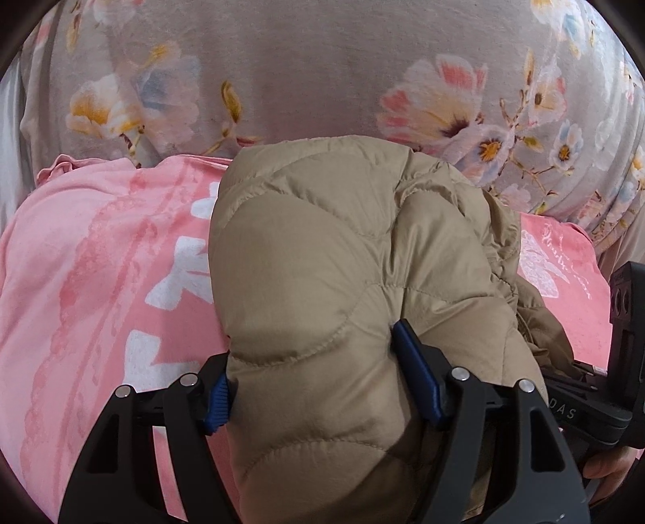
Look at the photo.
* **tan quilted puffer jacket (x, y):** (323,262)
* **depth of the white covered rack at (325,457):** No white covered rack in view.
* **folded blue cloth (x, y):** Not in this picture.
